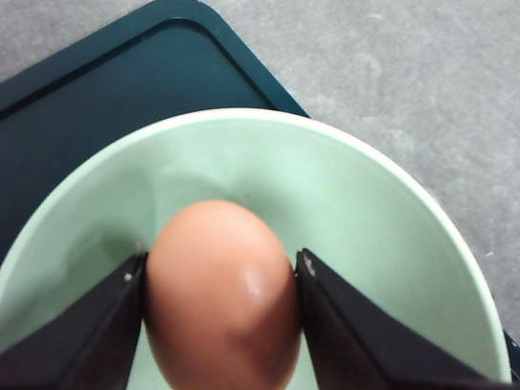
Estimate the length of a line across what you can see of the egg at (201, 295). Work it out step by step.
True size ≈ 3.8 cm
Opposite edges: (146, 295), (297, 295)
Size in the image = 297 − 146 = 151 px
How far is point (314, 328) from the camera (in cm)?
10.5
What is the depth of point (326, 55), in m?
0.224
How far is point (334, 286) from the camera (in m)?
0.102
